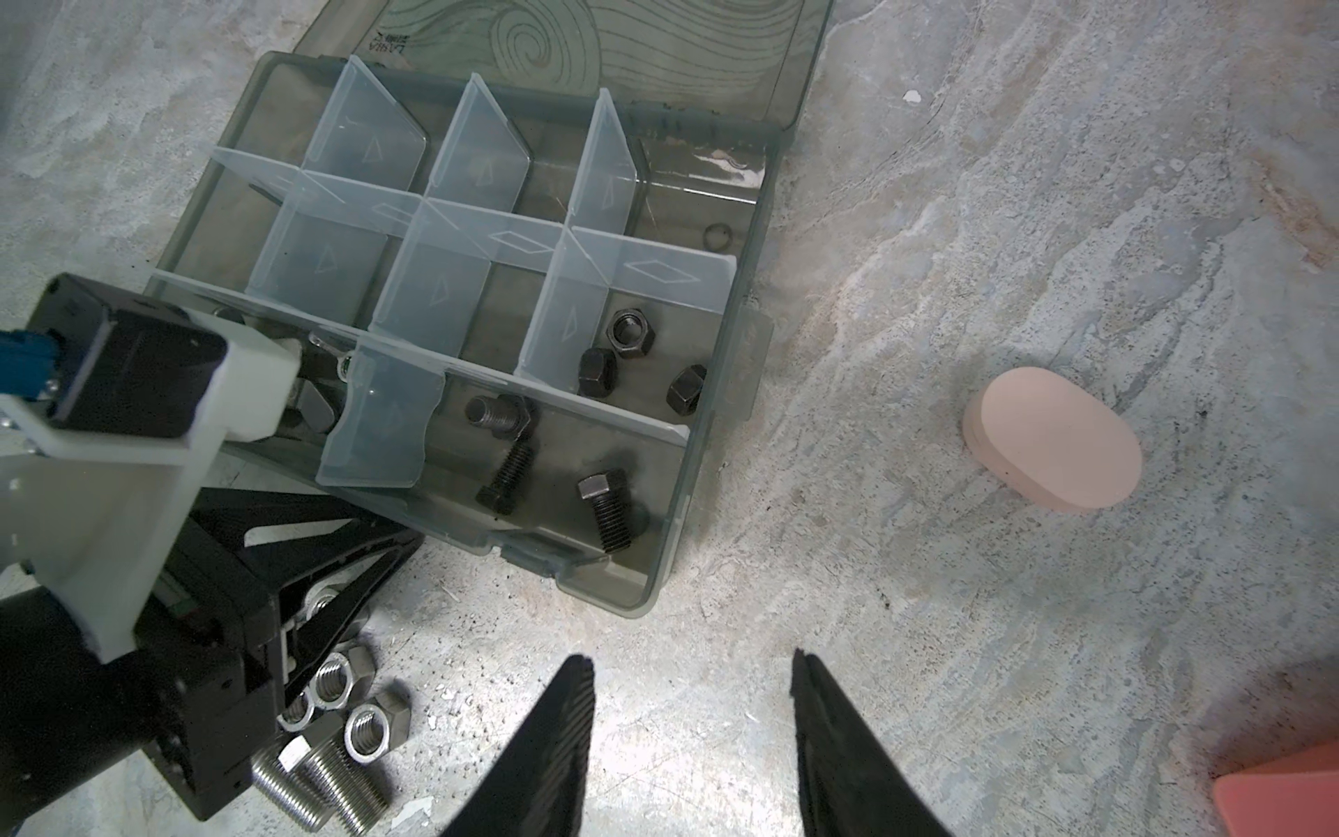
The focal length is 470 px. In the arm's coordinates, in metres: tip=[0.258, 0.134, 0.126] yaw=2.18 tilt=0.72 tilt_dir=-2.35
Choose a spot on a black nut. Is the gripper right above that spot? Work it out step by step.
Black nut: pixel (685, 388)
Spot straight below the gripper: (725, 600)
Error right in the image ≈ -0.014 m
Error up in the image ≈ 0.087 m
Image right, in the arm's axes = (cos(yaw), sin(yaw)) = (cos(2.18), sin(2.18)) = (-0.572, 0.820)
Image up, in the arm's axes = (-sin(yaw), cos(yaw)) = (-0.820, -0.572)
Move = error right × image right + error up × image up = -0.014 × (-0.572, 0.820) + 0.087 × (-0.820, -0.572) = (-0.063, -0.061) m
New position = tip + move = (0.258, 0.134) + (-0.063, -0.061) = (0.195, 0.073) m
Length of the move = √((-0.063)² + (-0.061)²) = 0.088 m
Lined up (within 0.02 m)? 0.088 ≥ 0.02, so no
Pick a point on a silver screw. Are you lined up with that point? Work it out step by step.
Silver screw: pixel (290, 794)
Spot straight below the gripper: (725, 600)
Error right in the image ≈ -0.196 m
Error up in the image ≈ -0.078 m
Image right, in the arm's axes = (cos(yaw), sin(yaw)) = (cos(2.18), sin(2.18)) = (-0.572, 0.820)
Image up, in the arm's axes = (-sin(yaw), cos(yaw)) = (-0.820, -0.572)
Move = error right × image right + error up × image up = -0.196 × (-0.572, 0.820) + (-0.078) × (-0.820, -0.572) = (0.176, -0.116) m
New position = tip + move = (0.258, 0.134) + (0.176, -0.116) = (0.434, 0.018) m
Length of the move = √(0.176² + (-0.116)²) = 0.211 m
Lined up (within 0.02 m)? 0.211 ≥ 0.02, so no
